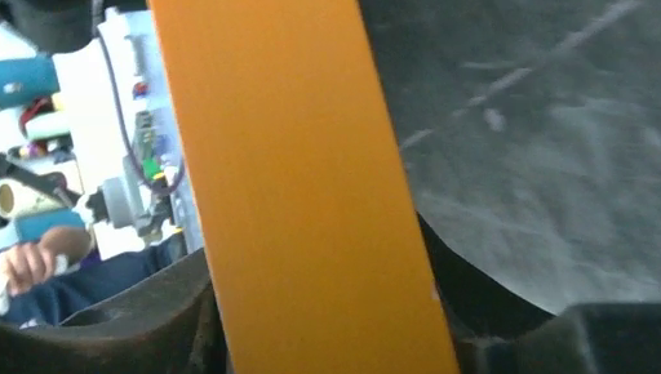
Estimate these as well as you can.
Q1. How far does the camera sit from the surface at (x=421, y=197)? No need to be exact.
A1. approx. 23cm

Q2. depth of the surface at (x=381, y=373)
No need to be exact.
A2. approx. 8cm

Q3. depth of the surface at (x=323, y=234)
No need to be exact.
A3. approx. 8cm

